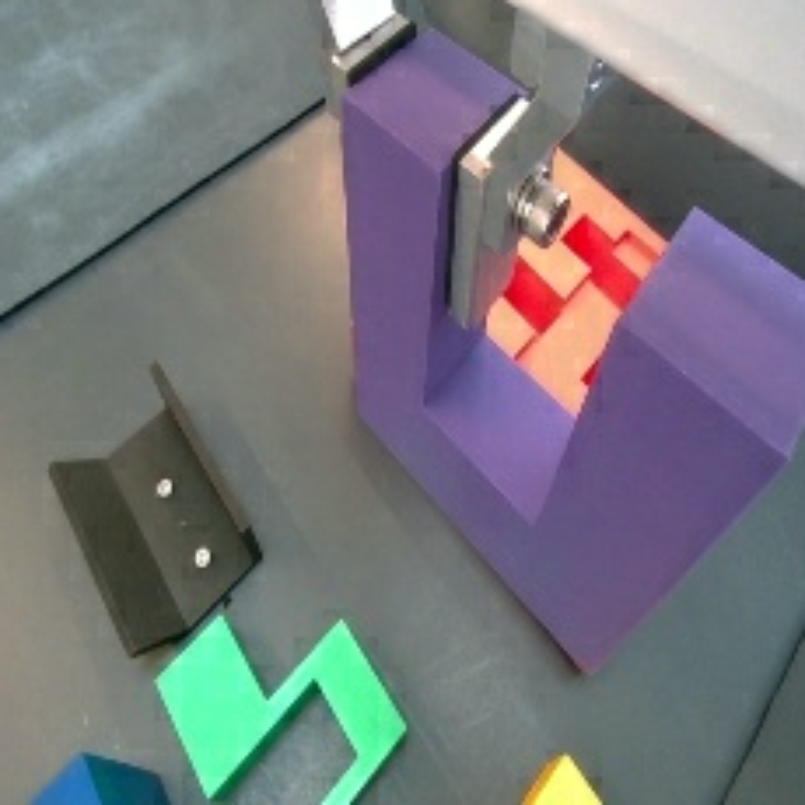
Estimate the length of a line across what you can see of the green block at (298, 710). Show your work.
Physical span ≈ 13.3 cm
Edge pixels: (168, 707), (399, 714)
Apparent span = √((399 - 168)² + (714 - 707)²) = 231 px
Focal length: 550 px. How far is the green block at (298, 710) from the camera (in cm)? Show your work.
Depth = focal length × physical span / apparent span = 550 × 13.3 / 231 = 31.7 cm
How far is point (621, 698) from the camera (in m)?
0.346
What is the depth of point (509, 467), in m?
0.254
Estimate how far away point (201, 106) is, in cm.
51.9
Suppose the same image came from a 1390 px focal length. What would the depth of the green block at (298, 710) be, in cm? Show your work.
Depth = focal length × physical span / apparent span = 1390 × 13.3 / 231 = 80.0 cm
